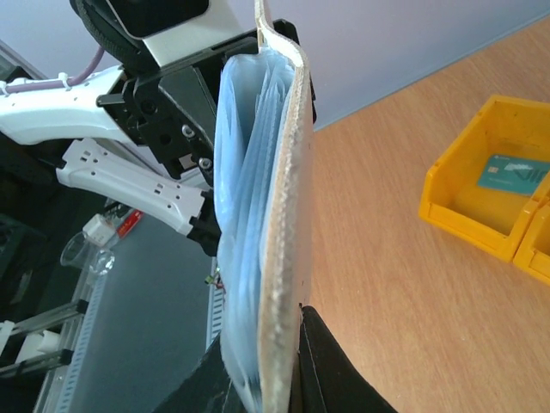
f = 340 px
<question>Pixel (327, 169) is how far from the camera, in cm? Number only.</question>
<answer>63.3</answer>
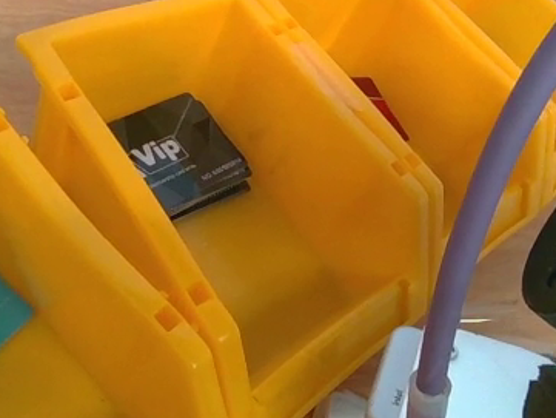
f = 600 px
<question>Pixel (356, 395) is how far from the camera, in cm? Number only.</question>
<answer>27.7</answer>
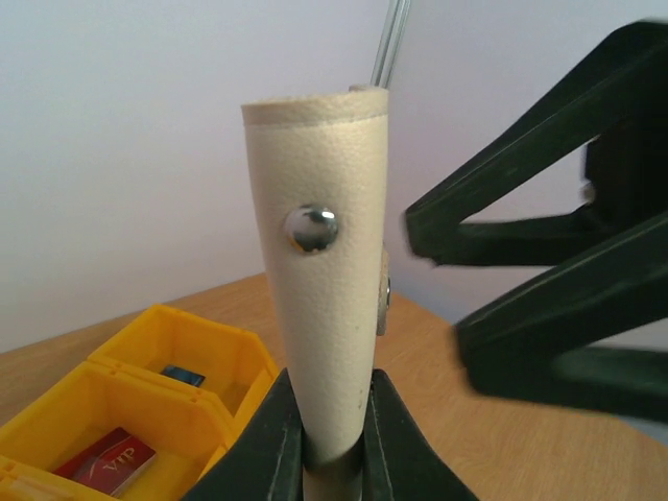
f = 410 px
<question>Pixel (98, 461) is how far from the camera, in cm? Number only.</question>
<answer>38.1</answer>
